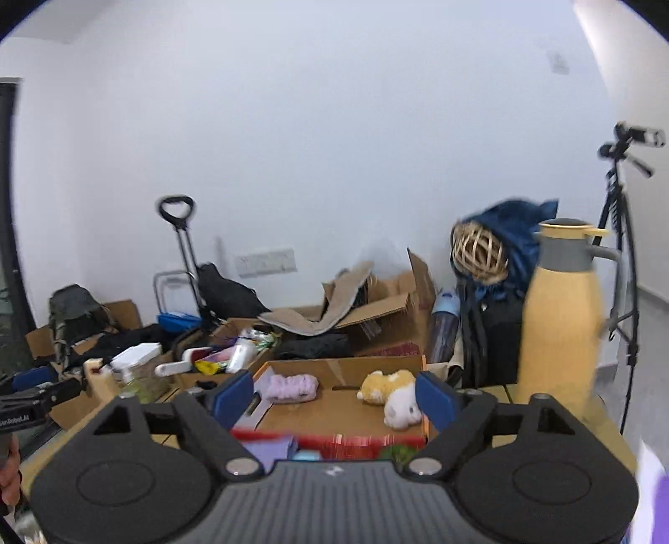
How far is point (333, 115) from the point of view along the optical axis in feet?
3.20

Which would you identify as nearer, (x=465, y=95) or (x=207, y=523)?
(x=207, y=523)

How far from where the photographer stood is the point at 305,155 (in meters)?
1.04

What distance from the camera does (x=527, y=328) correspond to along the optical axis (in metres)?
0.41

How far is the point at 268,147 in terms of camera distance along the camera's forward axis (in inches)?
41.74

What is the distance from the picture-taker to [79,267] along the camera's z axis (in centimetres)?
147.3

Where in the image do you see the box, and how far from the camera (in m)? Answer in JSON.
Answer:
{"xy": [334, 407], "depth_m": 0.572}

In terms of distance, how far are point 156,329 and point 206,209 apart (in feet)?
1.78

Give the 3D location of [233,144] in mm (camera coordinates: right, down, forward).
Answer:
(-411, -633, 1084)

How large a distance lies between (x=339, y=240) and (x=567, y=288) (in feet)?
2.82

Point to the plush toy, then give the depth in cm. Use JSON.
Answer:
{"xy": [389, 388], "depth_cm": 52.3}

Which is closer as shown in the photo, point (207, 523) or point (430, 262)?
point (207, 523)

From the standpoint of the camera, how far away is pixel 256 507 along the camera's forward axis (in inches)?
1.71

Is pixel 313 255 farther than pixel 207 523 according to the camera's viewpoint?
Yes

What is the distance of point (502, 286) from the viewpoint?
0.83 m

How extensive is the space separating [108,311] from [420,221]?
164.8cm

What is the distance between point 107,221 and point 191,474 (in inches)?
72.06

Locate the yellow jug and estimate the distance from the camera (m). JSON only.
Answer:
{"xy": [560, 318], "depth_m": 0.341}

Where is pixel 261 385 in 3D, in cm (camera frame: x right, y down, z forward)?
(-14.9, 16.5, 60.0)

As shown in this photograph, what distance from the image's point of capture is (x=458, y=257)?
91.5cm
